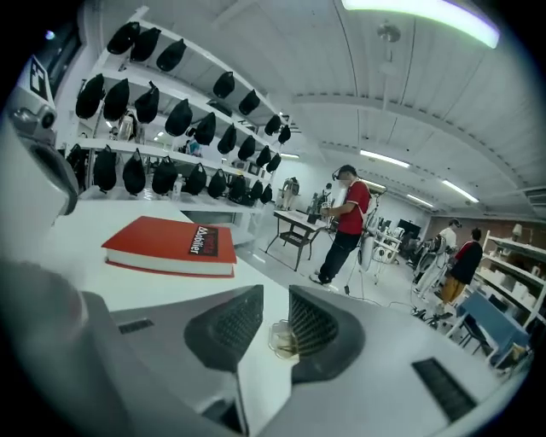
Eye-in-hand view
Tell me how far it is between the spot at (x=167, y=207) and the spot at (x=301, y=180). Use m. 4.78 meters
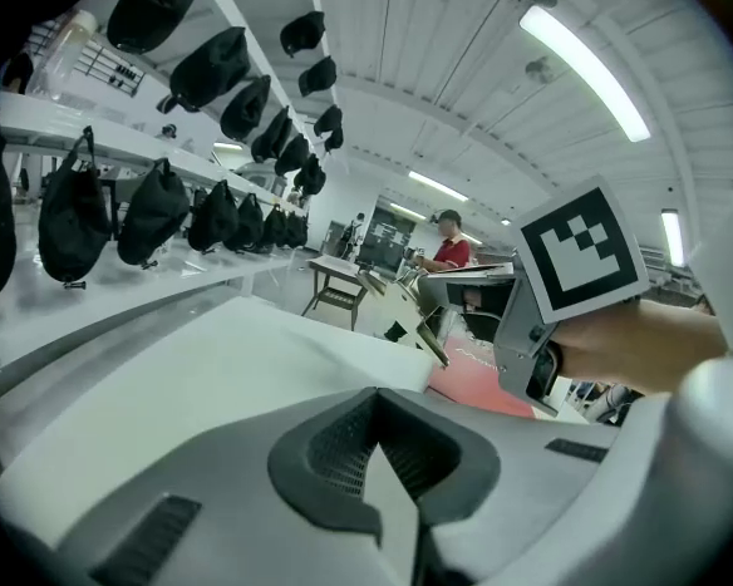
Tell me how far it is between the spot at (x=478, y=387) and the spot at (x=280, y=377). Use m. 0.28 meters
